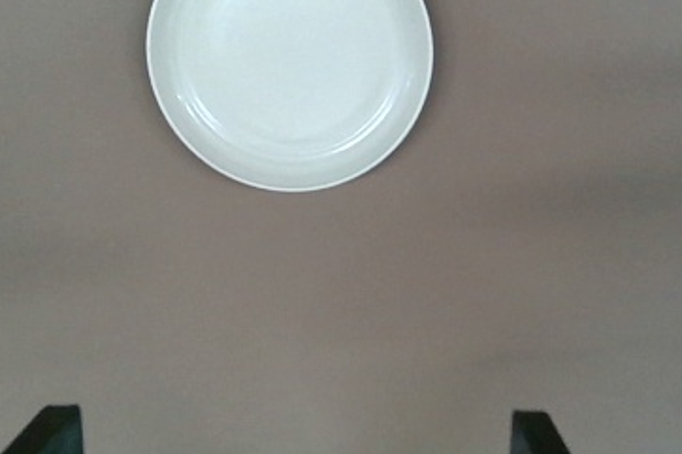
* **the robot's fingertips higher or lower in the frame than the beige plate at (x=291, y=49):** lower
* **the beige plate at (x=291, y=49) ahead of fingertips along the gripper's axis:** 37.6 cm
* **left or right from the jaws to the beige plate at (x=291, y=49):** left
